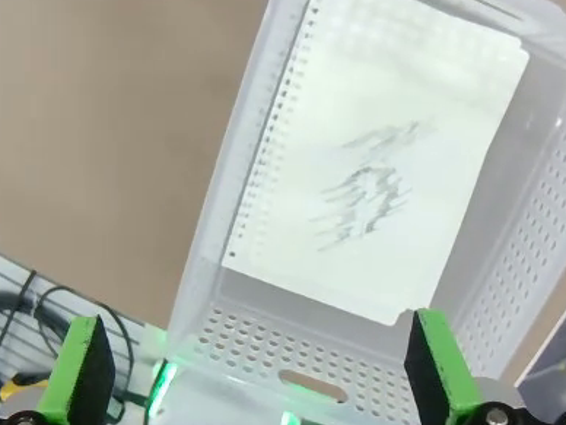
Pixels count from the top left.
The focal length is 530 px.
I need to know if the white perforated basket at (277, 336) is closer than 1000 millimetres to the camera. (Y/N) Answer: Y
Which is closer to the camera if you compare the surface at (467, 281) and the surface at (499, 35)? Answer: the surface at (499, 35)
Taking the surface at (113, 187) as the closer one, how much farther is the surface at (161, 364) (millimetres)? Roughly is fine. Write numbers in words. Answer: two hundred sixteen millimetres
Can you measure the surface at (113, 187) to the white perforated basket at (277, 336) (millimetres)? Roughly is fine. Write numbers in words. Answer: one hundred seventy millimetres
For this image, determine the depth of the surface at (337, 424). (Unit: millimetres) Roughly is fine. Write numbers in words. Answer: three hundred fifty-six millimetres
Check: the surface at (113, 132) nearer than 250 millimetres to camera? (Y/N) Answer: N
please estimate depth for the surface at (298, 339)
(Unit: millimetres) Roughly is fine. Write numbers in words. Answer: four hundred two millimetres
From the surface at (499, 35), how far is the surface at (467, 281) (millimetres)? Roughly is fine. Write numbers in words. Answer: one hundred seventy-eight millimetres
